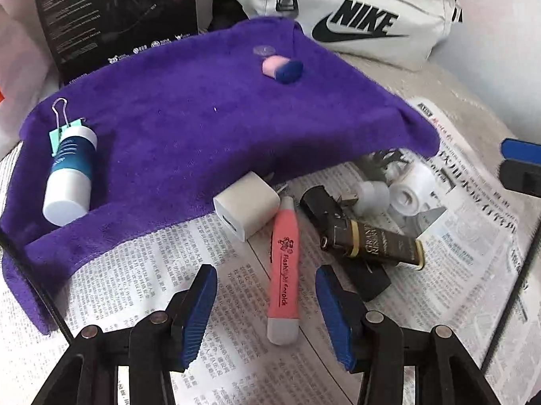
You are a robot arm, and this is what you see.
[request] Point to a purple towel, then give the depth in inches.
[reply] (199, 123), 7.5 inches
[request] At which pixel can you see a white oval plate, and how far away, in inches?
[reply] This image doesn't seem to have a white oval plate in it.
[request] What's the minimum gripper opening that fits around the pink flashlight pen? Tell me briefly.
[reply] Probably around 0.6 inches.
